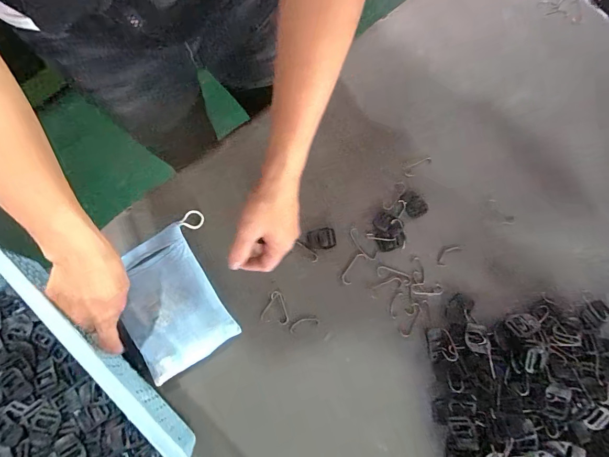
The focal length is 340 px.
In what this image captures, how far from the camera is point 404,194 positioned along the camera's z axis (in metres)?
0.477

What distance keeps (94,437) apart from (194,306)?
19.1 centimetres

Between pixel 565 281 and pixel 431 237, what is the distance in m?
0.190

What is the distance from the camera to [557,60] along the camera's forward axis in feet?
1.663

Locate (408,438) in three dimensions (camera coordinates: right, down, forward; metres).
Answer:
(0.125, 0.253, 0.414)

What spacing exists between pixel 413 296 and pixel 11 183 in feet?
1.438

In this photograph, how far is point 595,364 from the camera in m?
0.430

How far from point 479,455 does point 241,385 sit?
0.292m

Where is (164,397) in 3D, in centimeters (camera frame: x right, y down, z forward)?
(-17.1, 20.7, 42.2)

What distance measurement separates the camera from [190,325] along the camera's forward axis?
416mm

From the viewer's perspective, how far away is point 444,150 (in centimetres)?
50.9

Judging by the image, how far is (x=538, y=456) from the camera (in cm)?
39.7

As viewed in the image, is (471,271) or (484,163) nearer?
(471,271)

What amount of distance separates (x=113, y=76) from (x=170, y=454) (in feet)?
1.329

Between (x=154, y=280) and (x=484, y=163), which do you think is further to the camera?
(x=484, y=163)

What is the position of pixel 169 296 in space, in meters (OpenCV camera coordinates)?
(-0.165, 0.083, 0.422)

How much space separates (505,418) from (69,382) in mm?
520

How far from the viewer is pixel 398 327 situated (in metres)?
0.443

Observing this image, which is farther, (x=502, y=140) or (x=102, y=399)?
(x=502, y=140)

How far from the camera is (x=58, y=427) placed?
1.335 ft

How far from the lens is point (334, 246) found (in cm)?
46.2
